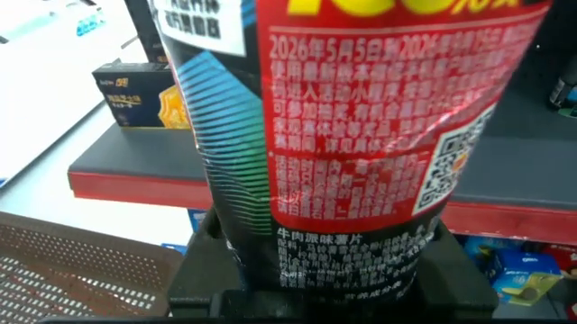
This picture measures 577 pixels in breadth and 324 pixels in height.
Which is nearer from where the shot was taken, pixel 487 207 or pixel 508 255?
pixel 487 207

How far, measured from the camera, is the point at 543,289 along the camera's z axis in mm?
594

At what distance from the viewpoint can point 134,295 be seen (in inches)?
14.41

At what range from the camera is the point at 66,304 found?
361 millimetres

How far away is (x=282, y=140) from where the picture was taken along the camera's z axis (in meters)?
0.046

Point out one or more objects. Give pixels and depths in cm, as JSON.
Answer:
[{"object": "crisp tube", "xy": [361, 117], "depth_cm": 4.2}]

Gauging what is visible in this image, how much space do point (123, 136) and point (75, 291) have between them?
219 millimetres

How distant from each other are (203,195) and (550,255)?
676mm

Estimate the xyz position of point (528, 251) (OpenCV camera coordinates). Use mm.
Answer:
(479, 178, 608)

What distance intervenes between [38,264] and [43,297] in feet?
0.176

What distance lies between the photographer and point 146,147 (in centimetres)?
43.2

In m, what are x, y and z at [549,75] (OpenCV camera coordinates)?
(0.435, -0.151, 0.510)

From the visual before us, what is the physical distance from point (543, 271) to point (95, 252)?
0.760 m

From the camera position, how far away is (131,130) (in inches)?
18.20

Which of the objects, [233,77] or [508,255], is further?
[508,255]

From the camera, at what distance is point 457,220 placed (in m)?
0.354

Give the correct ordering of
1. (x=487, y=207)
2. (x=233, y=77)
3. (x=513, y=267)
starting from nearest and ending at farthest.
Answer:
(x=233, y=77) < (x=487, y=207) < (x=513, y=267)

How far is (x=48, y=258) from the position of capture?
39.0cm
